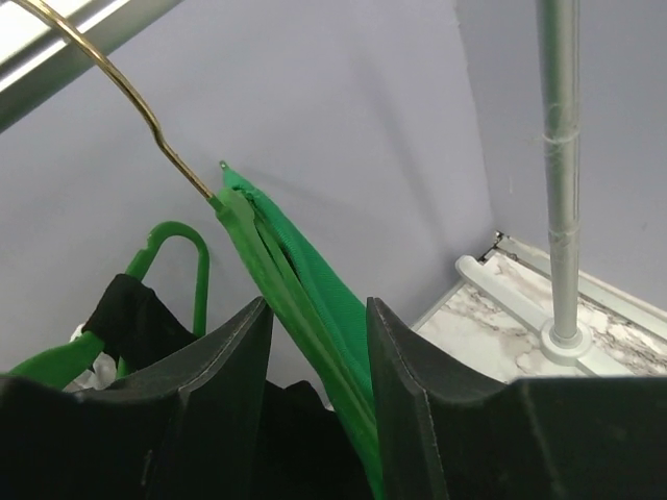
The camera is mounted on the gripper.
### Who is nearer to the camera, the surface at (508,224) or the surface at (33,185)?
the surface at (33,185)

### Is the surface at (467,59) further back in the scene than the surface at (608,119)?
yep

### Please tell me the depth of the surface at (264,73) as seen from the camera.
0.348 meters

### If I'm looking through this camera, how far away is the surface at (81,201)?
0.313 meters

